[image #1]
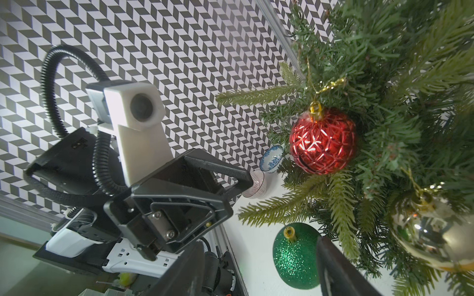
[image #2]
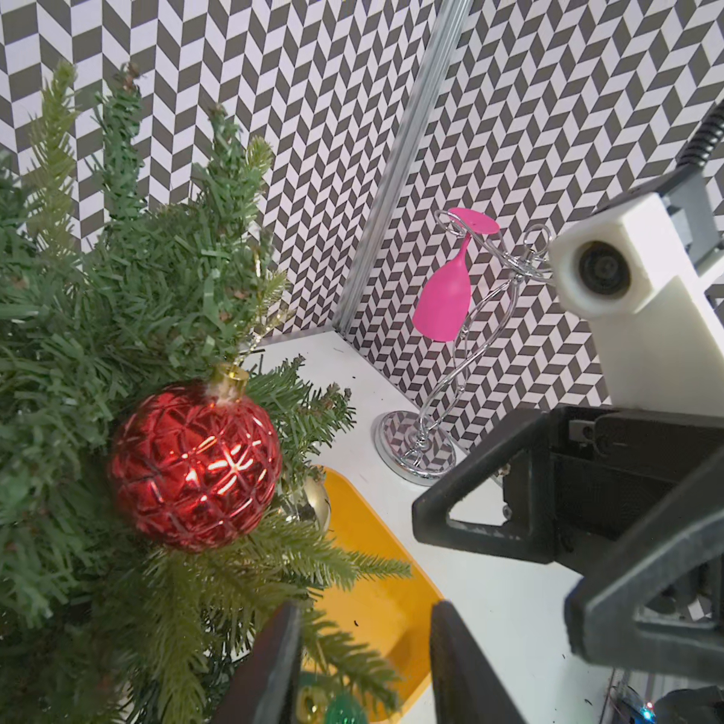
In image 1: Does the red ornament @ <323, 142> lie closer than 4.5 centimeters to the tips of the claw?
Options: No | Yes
No

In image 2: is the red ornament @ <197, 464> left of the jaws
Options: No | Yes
Yes

